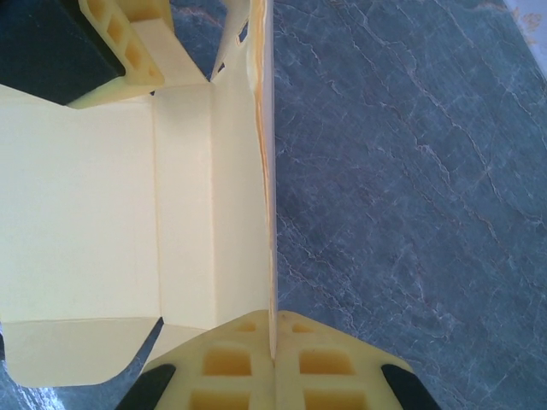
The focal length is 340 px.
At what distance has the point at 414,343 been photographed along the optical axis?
0.866 feet

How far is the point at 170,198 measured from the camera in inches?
8.46

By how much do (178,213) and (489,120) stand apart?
28.2cm

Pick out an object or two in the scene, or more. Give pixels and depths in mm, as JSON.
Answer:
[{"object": "paper box", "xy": [102, 213], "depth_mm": 207}]

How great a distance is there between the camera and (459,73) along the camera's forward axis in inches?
11.73

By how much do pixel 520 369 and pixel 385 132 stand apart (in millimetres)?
232

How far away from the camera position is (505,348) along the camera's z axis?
0.921 ft

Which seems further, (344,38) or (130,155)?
(344,38)

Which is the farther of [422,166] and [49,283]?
[422,166]

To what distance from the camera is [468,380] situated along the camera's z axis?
271 mm

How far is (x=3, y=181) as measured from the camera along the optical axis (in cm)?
19.8

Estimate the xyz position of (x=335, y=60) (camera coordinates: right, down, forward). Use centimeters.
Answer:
(4.8, -11.7, 27.4)

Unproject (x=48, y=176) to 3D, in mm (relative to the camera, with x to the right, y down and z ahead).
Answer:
(-140, -16, 202)

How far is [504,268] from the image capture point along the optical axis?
288 millimetres

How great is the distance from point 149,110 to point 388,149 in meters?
0.185

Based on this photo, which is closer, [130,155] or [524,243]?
[130,155]

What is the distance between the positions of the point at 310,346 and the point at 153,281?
17.0 centimetres

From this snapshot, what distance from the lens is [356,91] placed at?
27.5 cm
